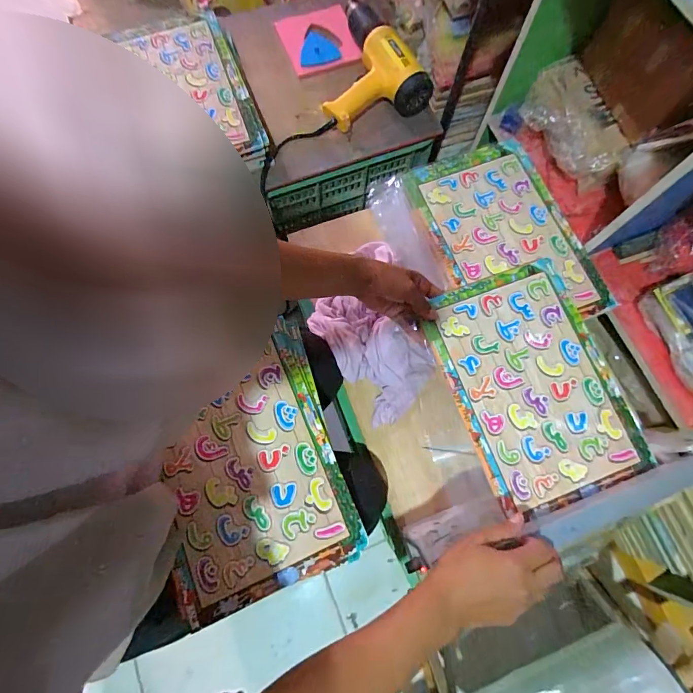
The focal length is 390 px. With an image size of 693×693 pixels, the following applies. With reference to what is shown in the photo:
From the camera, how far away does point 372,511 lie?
0.550 metres

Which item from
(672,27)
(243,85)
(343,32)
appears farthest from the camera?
(343,32)

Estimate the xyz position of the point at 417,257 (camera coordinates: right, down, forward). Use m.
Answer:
(0.111, -0.139, 0.620)

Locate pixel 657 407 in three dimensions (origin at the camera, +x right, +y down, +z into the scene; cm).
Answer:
(48.8, 9.6, 61.9)

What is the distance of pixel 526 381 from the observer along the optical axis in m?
0.516

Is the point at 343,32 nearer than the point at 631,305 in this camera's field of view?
No

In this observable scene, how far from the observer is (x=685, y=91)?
0.509m

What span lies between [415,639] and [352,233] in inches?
22.23

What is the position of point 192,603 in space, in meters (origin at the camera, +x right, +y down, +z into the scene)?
(-0.165, 0.275, 0.422)

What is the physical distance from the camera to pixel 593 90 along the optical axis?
611mm

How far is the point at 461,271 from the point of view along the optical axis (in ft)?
1.928

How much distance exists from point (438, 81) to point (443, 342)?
0.726 metres

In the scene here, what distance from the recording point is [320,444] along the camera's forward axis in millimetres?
481

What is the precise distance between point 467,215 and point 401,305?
204mm

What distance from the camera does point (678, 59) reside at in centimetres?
49.7

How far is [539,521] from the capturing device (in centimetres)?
46.4

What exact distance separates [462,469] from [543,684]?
1.158ft

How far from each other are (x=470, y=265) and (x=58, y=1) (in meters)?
1.575

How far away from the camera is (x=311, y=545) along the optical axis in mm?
448

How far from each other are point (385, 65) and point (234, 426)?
660 mm

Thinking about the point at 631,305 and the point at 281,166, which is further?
the point at 281,166

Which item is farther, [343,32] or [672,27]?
[343,32]

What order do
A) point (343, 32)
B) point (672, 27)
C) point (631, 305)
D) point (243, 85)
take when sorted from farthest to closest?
1. point (343, 32)
2. point (243, 85)
3. point (631, 305)
4. point (672, 27)
